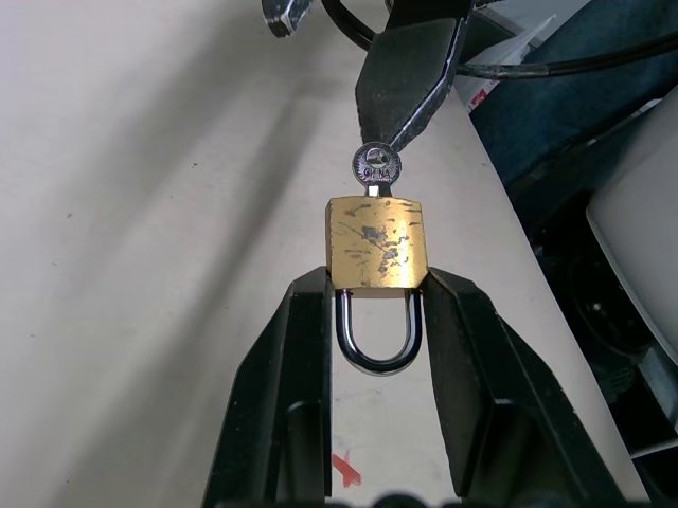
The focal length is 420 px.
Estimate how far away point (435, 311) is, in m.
0.088
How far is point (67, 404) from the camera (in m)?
0.121
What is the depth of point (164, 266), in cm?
15.4
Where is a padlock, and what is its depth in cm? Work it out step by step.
Location: (375, 240)
Endpoints: (373, 143), (381, 373)
Apparent size = √((381 − 373)² + (373 − 143)²) = 230 px
Actual size ≈ 5.4 cm
Distance from the camera = focal length × actual size / apparent size = 420 × 5.4 / 230 = 9.9 cm
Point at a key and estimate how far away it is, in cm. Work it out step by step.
Location: (375, 168)
Endpoints: (354, 169), (399, 169)
Apparent size = 399 − 354 = 45 px
Actual size ≈ 1.1 cm
Distance from the camera = focal length × actual size / apparent size = 420 × 1.1 / 45 = 10.3 cm
